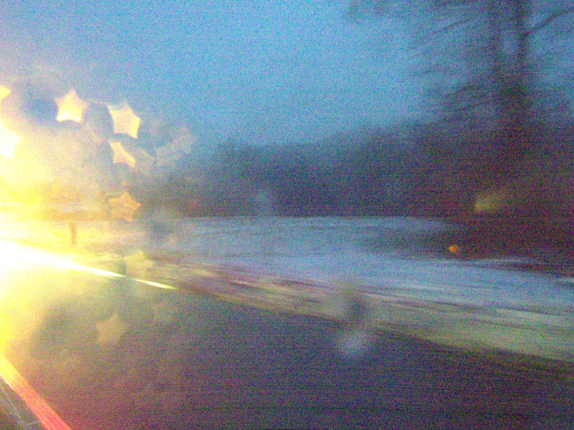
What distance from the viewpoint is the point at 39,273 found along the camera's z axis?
34.6ft

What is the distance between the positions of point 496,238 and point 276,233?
59.2ft

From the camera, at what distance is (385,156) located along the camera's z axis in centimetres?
2607

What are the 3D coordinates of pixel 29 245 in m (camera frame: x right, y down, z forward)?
(-14.31, 1.67, 19.99)

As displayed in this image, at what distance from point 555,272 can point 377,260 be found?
4.60 m

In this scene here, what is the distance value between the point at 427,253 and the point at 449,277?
6.54 m

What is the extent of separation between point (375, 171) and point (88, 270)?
2012cm

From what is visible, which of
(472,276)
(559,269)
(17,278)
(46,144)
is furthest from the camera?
(17,278)

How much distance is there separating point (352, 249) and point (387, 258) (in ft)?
11.0

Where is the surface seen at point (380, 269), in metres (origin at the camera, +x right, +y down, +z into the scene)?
(2.22, 1.26, 8.48)

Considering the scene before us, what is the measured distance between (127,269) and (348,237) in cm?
1468

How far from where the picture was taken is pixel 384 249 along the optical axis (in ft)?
50.1

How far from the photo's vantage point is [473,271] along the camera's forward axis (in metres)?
7.48

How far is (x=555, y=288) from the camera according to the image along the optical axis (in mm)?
6043

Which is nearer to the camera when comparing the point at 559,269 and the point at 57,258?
the point at 559,269

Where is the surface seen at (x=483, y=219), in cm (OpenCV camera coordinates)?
(618, 14, 1123)

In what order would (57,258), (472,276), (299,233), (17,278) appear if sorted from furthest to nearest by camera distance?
1. (299,233)
2. (57,258)
3. (17,278)
4. (472,276)

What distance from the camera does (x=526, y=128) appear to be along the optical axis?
1489 cm

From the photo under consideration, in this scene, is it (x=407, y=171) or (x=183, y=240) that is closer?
(x=407, y=171)

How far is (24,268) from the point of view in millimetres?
11300

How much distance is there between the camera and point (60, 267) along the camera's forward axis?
11.5 metres

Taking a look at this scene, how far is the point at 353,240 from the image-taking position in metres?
20.5

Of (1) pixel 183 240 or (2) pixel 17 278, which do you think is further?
(1) pixel 183 240
